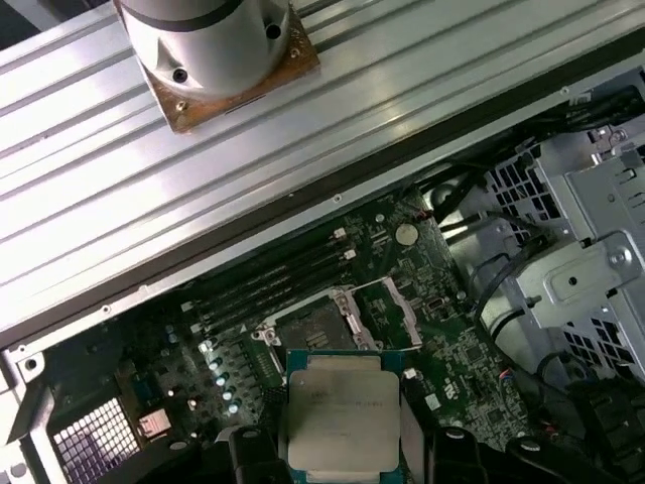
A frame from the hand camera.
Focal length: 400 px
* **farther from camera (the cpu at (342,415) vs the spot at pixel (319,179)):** The spot at pixel (319,179).
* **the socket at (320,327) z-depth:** 35.7cm.
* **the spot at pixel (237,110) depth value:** 39.2cm.
